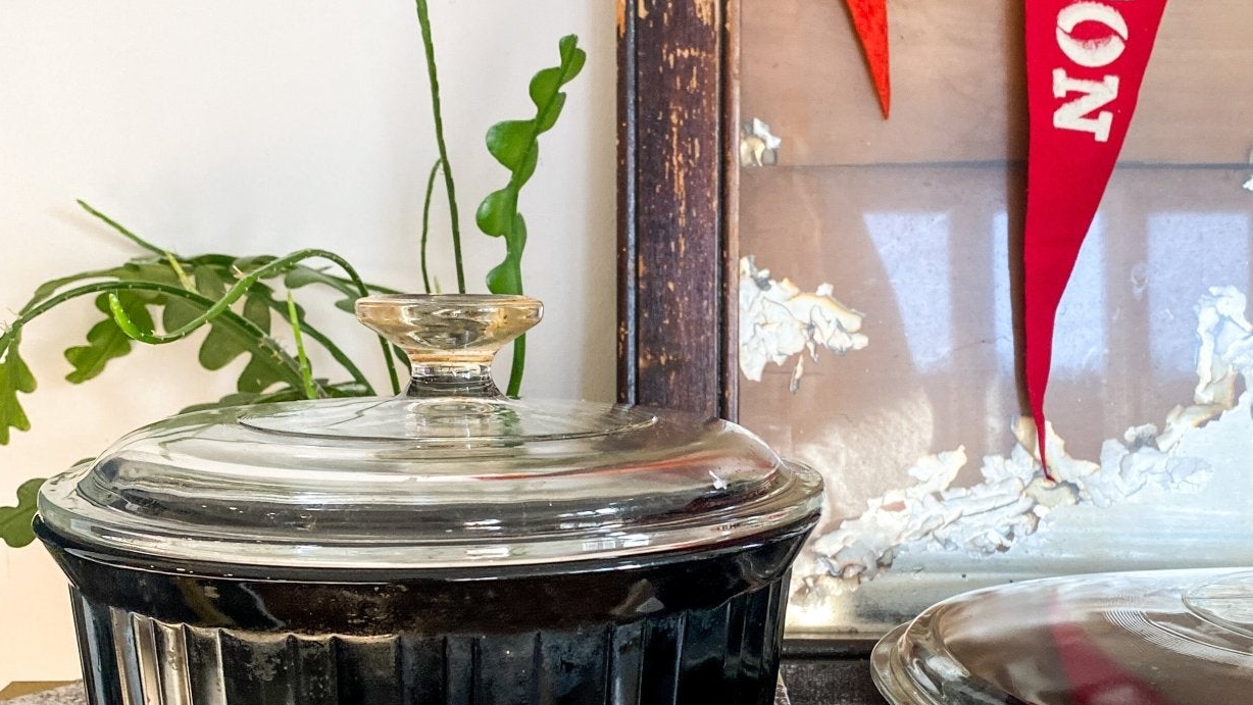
How far back from the lens is the trailing plant stem at [430, 73]? Roughly is fine.

71 centimetres

So how much further back is the point at [897, 145] than the clear glass lid at [423, 472], then? Roughly is fine.

19 centimetres

Does the point at [235, 157] lie beyond 40 centimetres of the camera? Answer yes or no.

yes

How do the wooden picture frame at [691, 54] and the small black casserole dish at [425, 623] compare, which is closer to the camera?

the small black casserole dish

